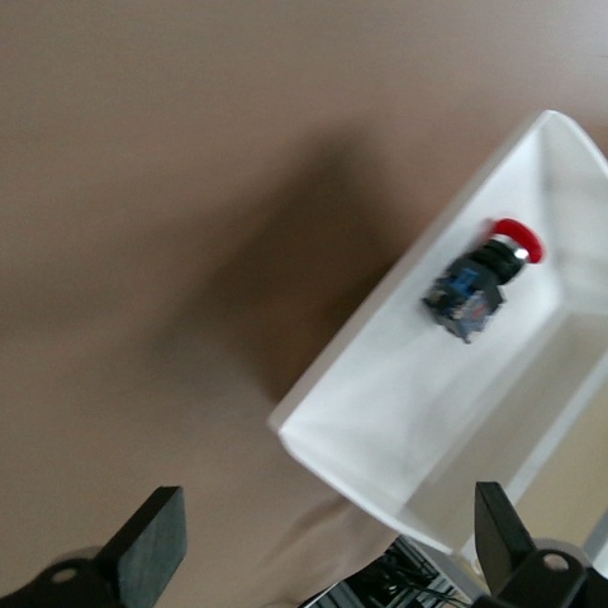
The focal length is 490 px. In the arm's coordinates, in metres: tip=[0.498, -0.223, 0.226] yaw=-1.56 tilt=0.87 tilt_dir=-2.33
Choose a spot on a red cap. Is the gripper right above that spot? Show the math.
Red cap: pixel (507, 227)
Spot straight below the gripper: (101, 242)
Offset right in the image ~ 0.209 m
Offset up in the image ~ -0.006 m (as if seen from straight overhead; perspective puts the point's pixel above the landing spot)
Image right, in the arm's axes = (cos(yaw), sin(yaw)) = (cos(-1.56), sin(-1.56)) = (0.011, -1.000)
Image up, in the arm's axes = (-sin(yaw), cos(yaw)) = (1.000, 0.011)
Move = offset right * image right + offset up * image up = 0.209 * (0.011, -1.000) + (-0.006) * (1.000, 0.011) = (-0.004, -0.209) m
New position = tip + move = (0.498, -0.223) + (-0.004, -0.209) = (0.494, -0.432) m
Length of the move = sqrt((-0.004)**2 + (-0.209)**2) = 0.209 m
Lined up (within 0.02 m)? 0.209 >= 0.02, so no
